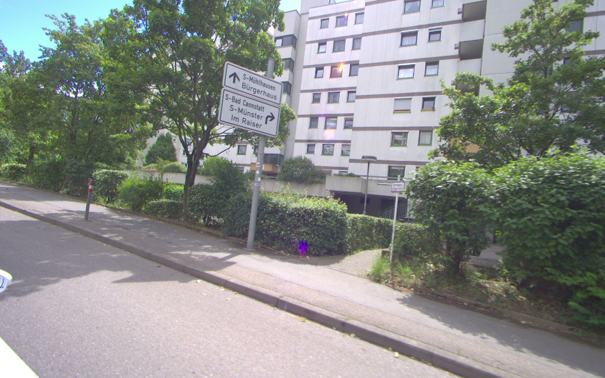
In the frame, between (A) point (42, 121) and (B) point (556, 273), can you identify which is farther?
(A) point (42, 121)

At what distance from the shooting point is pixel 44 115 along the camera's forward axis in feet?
44.8

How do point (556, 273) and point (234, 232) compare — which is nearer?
point (556, 273)

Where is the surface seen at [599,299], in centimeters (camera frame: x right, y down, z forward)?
(441, 147, 464)

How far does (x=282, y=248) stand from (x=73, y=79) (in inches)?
562

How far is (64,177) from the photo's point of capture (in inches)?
642

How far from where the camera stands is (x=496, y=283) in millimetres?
5630

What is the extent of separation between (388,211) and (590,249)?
1689 centimetres

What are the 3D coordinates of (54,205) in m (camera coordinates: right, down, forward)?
(-8.71, 0.26, 10.85)

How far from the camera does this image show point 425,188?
5924mm

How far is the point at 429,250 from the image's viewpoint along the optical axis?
744 cm

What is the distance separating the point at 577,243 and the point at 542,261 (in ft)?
2.28

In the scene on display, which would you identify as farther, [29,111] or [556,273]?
[29,111]

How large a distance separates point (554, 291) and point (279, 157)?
3186cm

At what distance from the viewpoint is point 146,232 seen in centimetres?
796

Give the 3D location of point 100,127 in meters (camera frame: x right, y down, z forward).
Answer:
(-9.38, -3.11, 14.31)

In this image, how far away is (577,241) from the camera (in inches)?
179

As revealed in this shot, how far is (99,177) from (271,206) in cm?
964

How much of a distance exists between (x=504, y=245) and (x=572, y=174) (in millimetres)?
1364

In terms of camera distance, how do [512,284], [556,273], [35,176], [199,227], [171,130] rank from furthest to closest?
[35,176], [171,130], [199,227], [512,284], [556,273]

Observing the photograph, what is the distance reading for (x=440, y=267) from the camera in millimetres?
6088

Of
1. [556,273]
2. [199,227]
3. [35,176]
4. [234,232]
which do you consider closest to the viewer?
[556,273]

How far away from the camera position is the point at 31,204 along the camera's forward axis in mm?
10140
